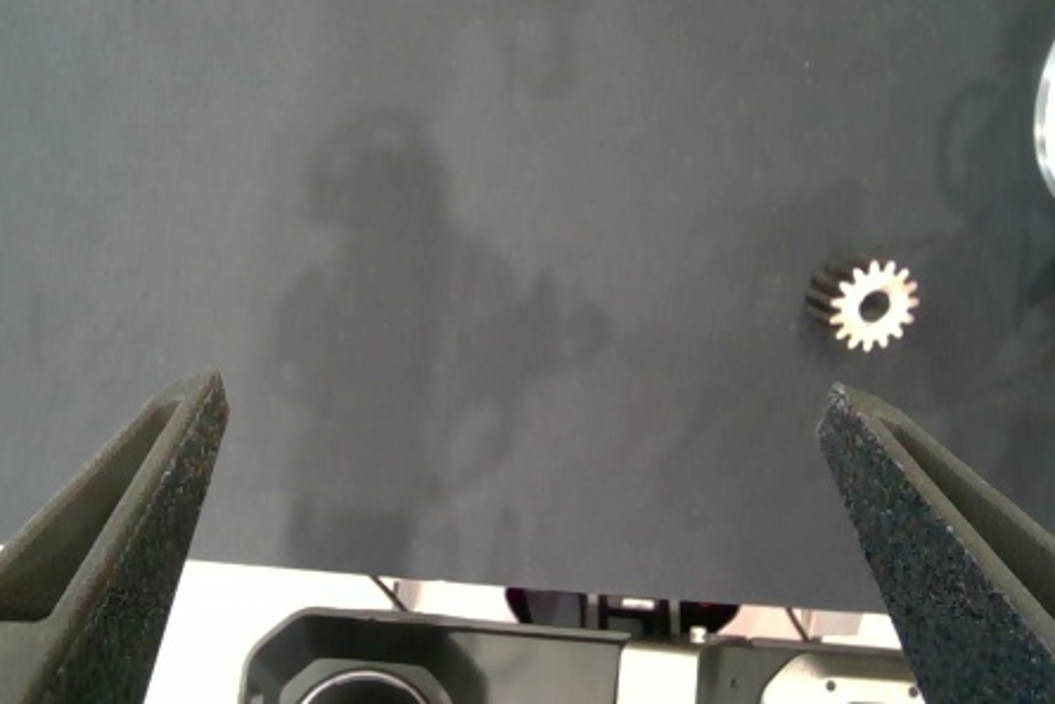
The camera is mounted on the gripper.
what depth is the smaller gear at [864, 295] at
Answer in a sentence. Seen from the camera, the smaller gear at [864, 295] lies at a depth of 0.352 metres.
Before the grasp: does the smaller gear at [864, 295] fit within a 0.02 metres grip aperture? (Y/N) N.
